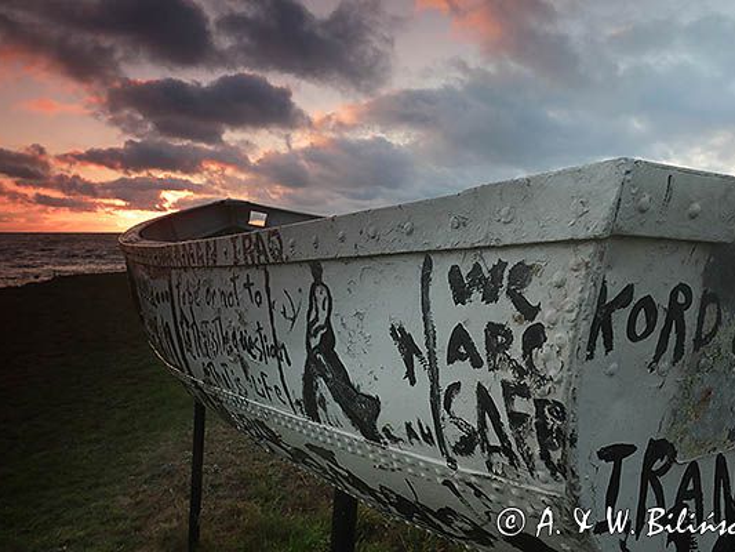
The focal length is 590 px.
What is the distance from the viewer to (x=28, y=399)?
10830 millimetres

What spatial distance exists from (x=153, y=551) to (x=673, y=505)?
544 centimetres

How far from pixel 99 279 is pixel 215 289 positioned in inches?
932

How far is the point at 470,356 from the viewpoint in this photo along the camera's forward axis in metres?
1.72

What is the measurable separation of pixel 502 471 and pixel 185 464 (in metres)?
7.37

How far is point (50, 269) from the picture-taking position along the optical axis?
3648cm

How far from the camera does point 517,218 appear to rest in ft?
5.11

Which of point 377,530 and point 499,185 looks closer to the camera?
point 499,185

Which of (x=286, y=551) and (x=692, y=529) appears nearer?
(x=692, y=529)

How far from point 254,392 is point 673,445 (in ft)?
6.46

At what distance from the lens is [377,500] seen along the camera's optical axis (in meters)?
2.46

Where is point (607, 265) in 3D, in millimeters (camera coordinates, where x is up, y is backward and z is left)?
(26, -1467, -600)

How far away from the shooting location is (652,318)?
64.3 inches

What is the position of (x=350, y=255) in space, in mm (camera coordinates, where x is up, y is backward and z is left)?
(72, -2115, 60)

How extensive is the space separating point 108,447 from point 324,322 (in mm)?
7869

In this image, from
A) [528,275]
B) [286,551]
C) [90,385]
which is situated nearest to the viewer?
[528,275]

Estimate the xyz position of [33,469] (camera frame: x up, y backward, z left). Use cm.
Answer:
(-266, -800, 458)

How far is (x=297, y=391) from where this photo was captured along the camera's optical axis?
260cm

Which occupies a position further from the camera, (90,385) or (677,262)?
(90,385)

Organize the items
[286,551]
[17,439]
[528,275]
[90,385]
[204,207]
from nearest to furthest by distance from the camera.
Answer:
[528,275], [286,551], [204,207], [17,439], [90,385]

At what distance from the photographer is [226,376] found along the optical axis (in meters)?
3.38

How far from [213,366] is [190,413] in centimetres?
731

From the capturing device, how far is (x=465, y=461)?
182 cm
